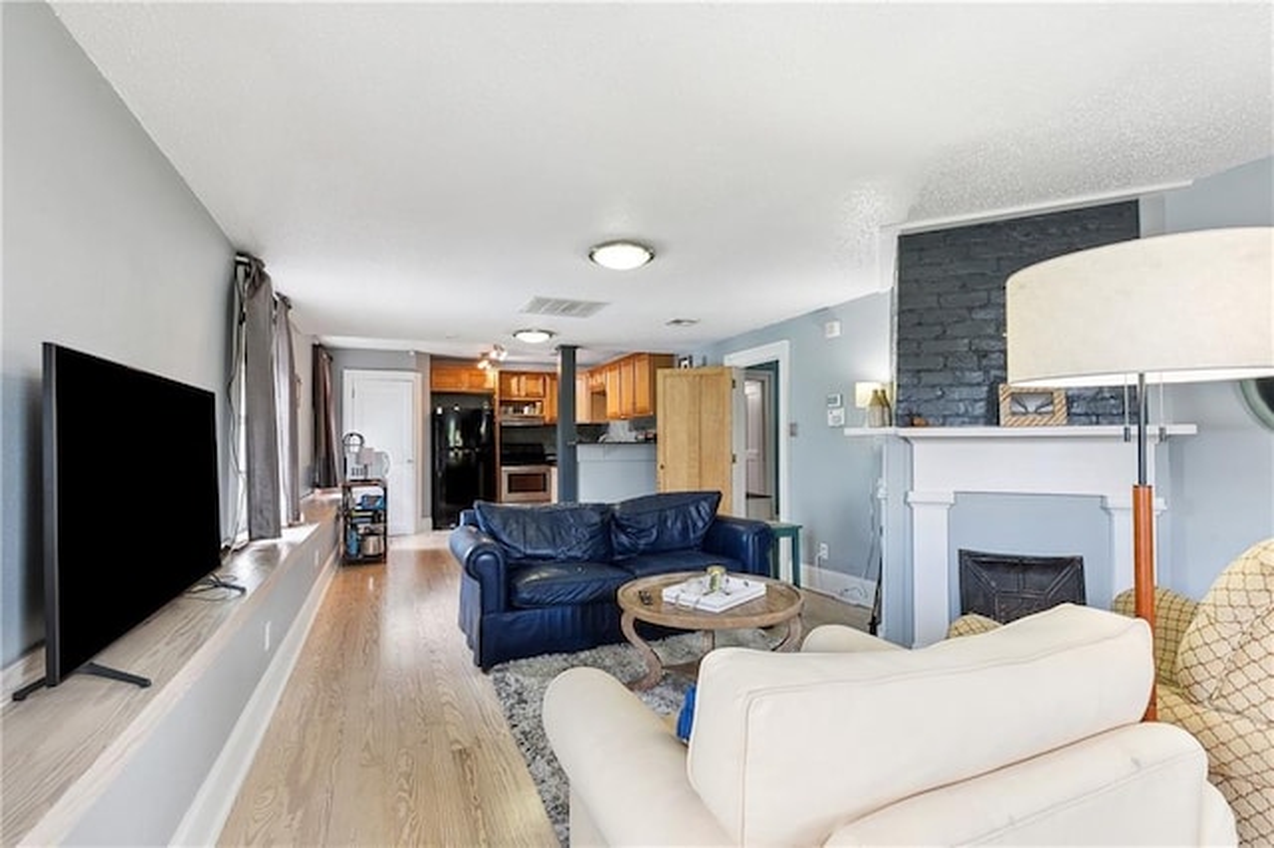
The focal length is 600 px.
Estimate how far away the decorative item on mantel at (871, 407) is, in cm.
393.7
